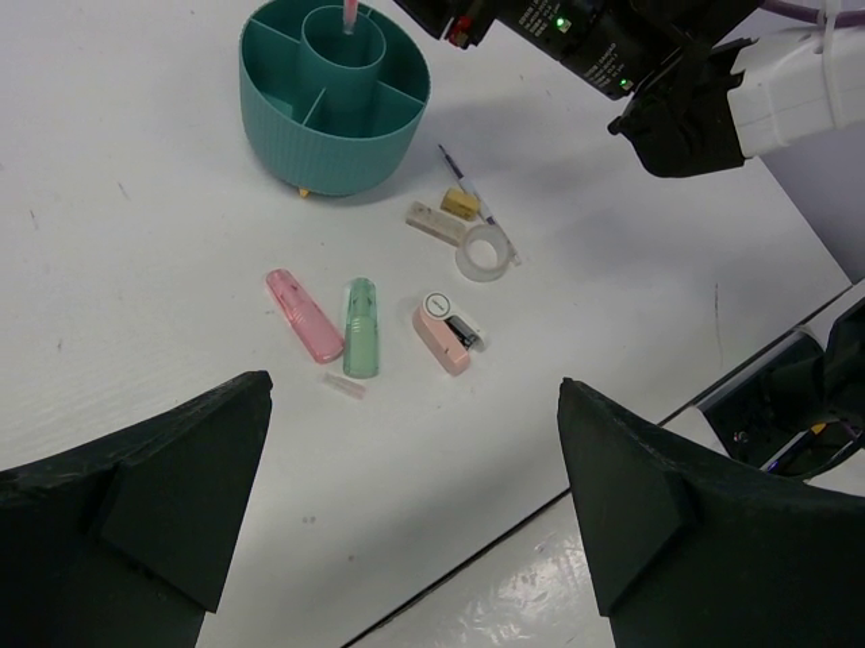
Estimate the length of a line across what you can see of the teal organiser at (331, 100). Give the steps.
Physical size ≈ 14.6 cm
Edges: (241, 97), (427, 97)
Size in the image = 427 - 241 = 186 px
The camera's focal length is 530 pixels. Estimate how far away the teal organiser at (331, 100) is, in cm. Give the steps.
Distance from the camera = focal length × physical size / size in the image = 530 × 14.6 / 186 = 41.6 cm
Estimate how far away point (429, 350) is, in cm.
45.0
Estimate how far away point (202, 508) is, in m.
0.108
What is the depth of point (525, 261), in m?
0.515
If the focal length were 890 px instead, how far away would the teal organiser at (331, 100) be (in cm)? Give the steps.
Distance from the camera = focal length × physical size / size in the image = 890 × 14.6 / 186 = 69.9 cm
